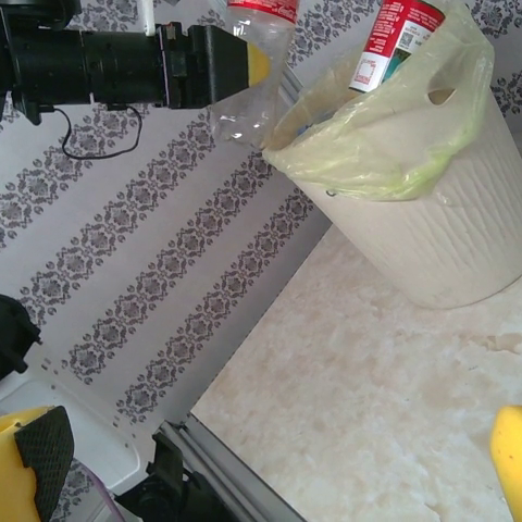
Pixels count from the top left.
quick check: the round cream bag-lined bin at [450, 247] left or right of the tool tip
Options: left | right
right
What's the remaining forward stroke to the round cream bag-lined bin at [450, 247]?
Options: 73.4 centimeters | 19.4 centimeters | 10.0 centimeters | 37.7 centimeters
37.7 centimeters
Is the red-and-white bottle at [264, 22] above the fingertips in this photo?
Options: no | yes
yes
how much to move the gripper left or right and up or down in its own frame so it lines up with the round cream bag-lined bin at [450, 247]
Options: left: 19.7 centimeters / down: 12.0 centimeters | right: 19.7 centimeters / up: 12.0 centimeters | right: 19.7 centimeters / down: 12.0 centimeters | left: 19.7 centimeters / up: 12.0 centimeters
right: 19.7 centimeters / down: 12.0 centimeters
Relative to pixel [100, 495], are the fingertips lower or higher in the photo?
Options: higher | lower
higher
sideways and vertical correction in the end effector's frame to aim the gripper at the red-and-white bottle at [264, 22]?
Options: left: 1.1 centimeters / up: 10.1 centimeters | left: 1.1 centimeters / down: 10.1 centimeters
left: 1.1 centimeters / up: 10.1 centimeters
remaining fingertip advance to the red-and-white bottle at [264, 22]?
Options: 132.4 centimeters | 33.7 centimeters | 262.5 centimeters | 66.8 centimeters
33.7 centimeters
